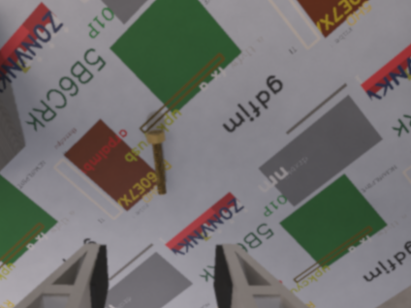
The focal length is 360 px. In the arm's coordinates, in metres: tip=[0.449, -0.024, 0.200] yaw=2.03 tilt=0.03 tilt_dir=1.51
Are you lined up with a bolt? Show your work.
Bolt: at (158, 158)
Where the gripper would land: (155, 144)
Error right in the image ≈ 0.001 m
Error up in the image ≈ -0.008 m
Image right, in the arm's axes = (cos(yaw), sin(yaw)) = (cos(2.03), sin(2.03)) = (-0.443, 0.896)
Image up, in the arm's axes = (-sin(yaw), cos(yaw)) = (-0.896, -0.443)
Move = error right × image right + error up × image up = 0.001 × (-0.443, 0.896) + (-0.008) × (-0.896, -0.443) = (0.007, 0.004) m
Goal = tip + move = (0.449, -0.024) + (0.007, 0.004) = (0.456, -0.020) m
Length of the move = √(0.007² + 0.004²) = 0.008 m
Lined up (within 0.02 m)? 0.008 < 0.02, so yes
